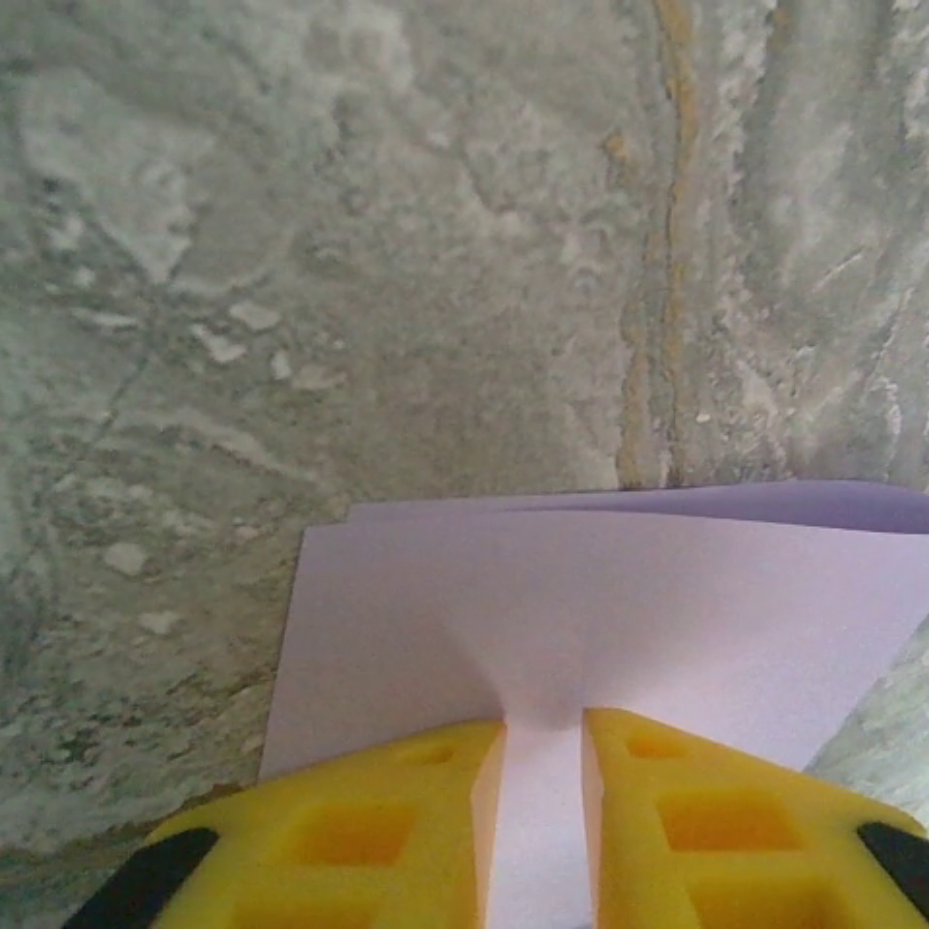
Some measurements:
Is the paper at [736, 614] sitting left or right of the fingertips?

right

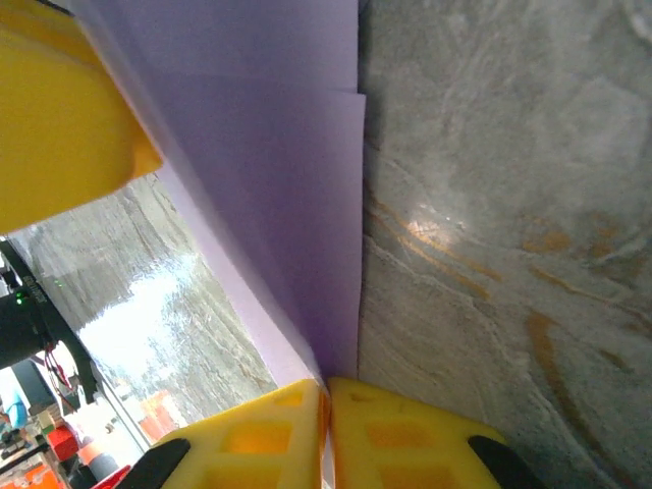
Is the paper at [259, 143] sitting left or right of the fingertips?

left

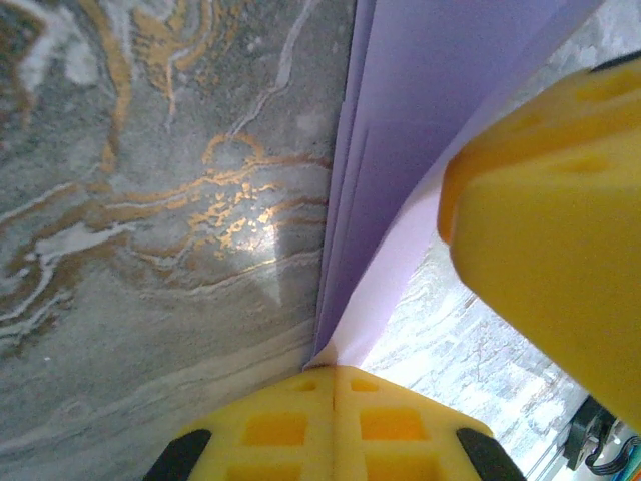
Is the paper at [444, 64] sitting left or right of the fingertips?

right

